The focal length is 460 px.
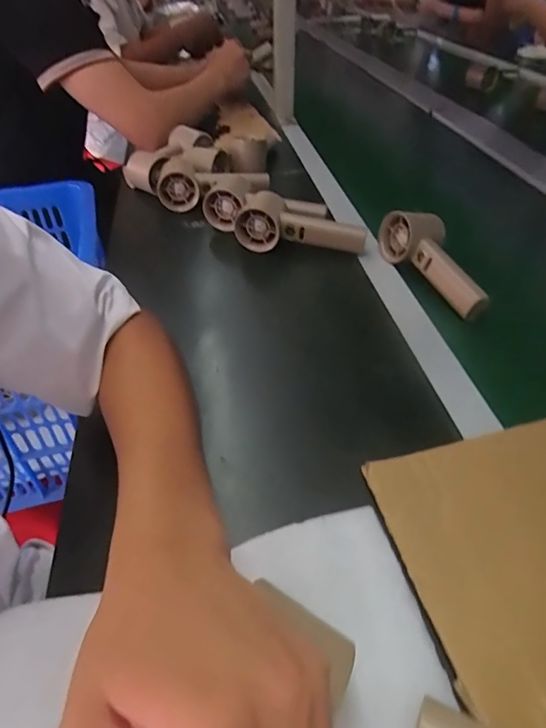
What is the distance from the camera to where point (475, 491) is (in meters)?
0.321

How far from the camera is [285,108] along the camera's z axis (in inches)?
37.23

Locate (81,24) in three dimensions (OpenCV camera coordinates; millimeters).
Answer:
(-325, -577, 788)

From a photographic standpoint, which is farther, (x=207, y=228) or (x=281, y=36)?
(x=281, y=36)

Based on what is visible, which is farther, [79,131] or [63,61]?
[79,131]

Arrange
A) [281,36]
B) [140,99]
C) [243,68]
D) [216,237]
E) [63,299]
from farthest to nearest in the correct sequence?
1. [243,68]
2. [281,36]
3. [140,99]
4. [216,237]
5. [63,299]

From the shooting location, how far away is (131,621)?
0.536ft

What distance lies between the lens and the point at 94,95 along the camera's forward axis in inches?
30.90

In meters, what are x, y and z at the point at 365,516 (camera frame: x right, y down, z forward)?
(0.061, 0.100, 0.306)

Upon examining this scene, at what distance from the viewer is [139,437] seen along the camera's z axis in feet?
0.881

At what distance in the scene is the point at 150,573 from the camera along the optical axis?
7.26 inches

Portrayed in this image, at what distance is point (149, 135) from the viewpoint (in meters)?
0.790

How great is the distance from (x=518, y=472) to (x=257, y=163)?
583mm

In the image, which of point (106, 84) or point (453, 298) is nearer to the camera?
point (453, 298)

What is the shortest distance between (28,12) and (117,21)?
665mm

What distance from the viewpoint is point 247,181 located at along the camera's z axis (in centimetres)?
63.5

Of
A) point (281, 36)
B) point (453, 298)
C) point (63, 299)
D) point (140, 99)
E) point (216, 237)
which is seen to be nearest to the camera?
point (63, 299)

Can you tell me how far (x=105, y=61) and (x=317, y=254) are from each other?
52.1 cm

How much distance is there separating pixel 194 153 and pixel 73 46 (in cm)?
29.8

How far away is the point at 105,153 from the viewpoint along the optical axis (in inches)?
60.98

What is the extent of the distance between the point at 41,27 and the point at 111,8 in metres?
0.670

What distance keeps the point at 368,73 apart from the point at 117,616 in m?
1.551

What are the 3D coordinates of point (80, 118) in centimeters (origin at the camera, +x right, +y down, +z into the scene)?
(-43.8, -55.8, 105.7)
